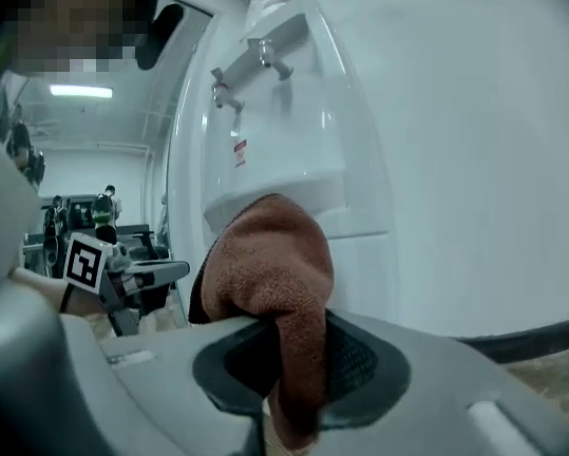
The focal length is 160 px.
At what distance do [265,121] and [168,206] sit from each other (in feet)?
1.926

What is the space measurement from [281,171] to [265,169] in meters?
0.031

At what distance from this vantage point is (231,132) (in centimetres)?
27.2

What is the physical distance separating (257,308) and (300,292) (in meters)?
0.024

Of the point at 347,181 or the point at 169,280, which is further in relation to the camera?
the point at 169,280

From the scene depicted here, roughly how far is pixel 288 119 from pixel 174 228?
1.975 feet

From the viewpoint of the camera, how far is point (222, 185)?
0.936 ft

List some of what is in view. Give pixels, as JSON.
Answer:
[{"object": "cloth", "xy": [272, 274]}, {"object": "dispenser", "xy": [389, 169]}]

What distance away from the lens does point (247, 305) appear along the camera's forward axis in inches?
3.11

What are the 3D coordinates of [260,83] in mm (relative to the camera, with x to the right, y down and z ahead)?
(-49, -249, 223)

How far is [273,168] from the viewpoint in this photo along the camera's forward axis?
203 mm

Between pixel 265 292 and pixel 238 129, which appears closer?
pixel 265 292

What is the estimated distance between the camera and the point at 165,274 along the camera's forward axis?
21.7 cm

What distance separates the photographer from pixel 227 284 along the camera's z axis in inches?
3.21

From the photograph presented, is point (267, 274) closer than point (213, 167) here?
Yes

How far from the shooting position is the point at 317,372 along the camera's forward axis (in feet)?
0.245

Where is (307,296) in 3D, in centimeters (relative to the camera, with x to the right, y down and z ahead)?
(1.2, 3.6, 7.9)

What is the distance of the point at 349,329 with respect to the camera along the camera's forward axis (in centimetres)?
6.6
